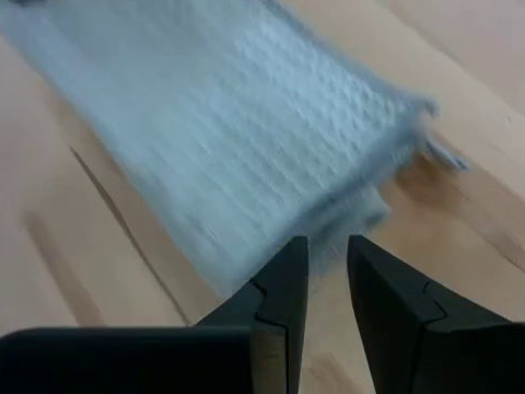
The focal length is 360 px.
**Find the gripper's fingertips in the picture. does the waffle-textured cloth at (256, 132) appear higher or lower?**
The waffle-textured cloth at (256, 132) is higher in the picture.

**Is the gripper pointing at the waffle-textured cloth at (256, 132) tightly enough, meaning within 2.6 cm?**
no

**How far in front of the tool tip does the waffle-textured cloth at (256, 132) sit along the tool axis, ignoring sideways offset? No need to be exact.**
Roughly 0.05 m ahead of the tips.

